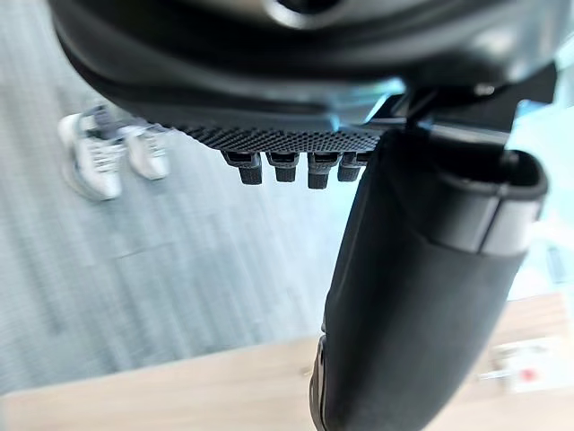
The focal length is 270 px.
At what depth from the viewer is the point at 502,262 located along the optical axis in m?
0.04

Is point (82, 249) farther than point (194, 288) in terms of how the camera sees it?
No

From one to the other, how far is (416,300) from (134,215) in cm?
92.8

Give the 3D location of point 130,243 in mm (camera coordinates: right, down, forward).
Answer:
(-488, 45, 776)

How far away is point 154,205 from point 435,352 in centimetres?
99.7

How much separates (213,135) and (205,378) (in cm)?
28.4

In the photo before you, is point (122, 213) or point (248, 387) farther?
point (122, 213)

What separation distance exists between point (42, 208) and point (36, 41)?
0.46 m

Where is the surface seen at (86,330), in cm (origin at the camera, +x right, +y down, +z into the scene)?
(-49.9, 24.1, 62.6)

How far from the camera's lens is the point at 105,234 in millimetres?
717

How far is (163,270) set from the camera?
2.830 ft

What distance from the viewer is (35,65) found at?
0.67 metres

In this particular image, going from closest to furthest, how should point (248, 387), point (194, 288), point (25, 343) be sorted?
point (248, 387) → point (25, 343) → point (194, 288)

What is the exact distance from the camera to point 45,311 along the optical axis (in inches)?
22.47

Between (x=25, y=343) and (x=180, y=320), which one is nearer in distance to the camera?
(x=25, y=343)

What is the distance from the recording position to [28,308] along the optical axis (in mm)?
547

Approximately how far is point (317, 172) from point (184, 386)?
281 mm

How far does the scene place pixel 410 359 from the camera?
5.4cm

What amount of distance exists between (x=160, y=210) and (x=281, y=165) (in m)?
0.92

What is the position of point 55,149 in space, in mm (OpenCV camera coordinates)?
(-605, -195, 661)

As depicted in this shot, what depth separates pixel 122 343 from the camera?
0.69 meters

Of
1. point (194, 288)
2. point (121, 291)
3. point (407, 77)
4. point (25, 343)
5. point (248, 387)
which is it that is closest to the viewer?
point (407, 77)

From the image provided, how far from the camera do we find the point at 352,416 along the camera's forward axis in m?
0.07
